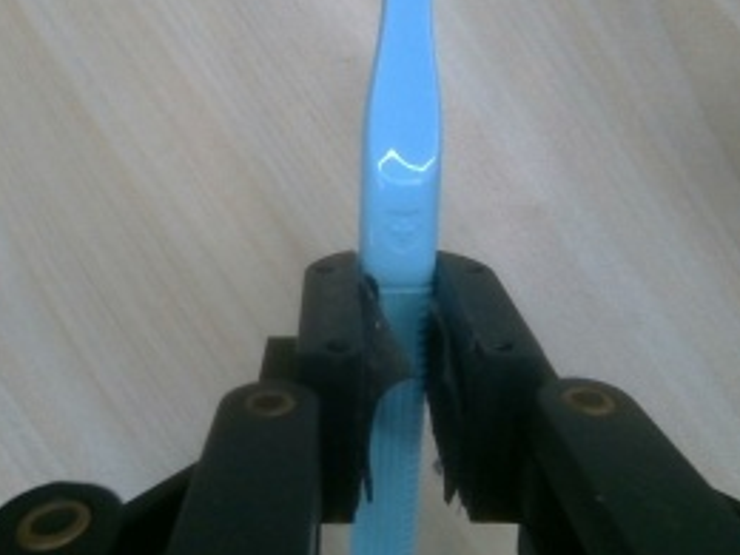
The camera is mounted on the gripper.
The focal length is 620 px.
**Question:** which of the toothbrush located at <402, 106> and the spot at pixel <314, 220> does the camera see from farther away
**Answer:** the spot at pixel <314, 220>

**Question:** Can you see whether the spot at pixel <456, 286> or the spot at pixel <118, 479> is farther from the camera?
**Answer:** the spot at pixel <118, 479>

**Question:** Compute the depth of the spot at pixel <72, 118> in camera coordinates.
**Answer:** about 160 millimeters

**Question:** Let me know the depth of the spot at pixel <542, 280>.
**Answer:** about 164 millimeters

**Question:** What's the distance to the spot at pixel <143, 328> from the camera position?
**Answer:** about 160 millimeters

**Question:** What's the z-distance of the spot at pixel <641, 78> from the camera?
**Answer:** about 165 millimeters

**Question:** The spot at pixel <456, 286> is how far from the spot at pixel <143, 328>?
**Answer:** about 99 millimeters

